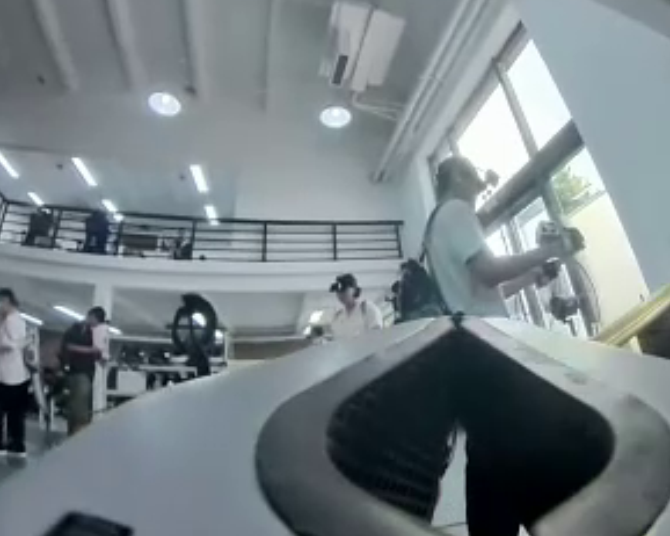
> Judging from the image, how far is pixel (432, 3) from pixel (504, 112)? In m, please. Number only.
2.21
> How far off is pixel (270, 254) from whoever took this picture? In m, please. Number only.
6.81
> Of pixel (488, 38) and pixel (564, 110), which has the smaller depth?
pixel (564, 110)
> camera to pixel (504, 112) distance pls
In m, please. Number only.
4.13
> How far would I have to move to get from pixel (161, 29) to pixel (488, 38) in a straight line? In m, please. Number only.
5.72
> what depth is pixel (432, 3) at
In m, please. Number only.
4.28
